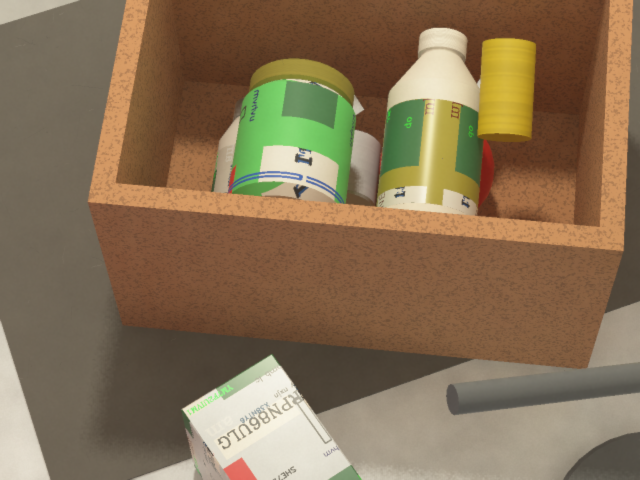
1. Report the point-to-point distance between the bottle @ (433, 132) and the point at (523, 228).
Roughly 4.0 inches in a straight line.
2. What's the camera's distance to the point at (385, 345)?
Estimated at 44.3 inches.
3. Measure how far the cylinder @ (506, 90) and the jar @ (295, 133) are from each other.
Around 5.0 inches.
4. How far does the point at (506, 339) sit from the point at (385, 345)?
~3.1 inches
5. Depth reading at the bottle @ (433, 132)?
Roughly 41.3 inches from the viewpoint.
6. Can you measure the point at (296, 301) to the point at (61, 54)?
About 11.2 inches.
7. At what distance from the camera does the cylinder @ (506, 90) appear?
Depth: 41.1 inches.
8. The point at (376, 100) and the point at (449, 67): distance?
About 5.8 inches apart.
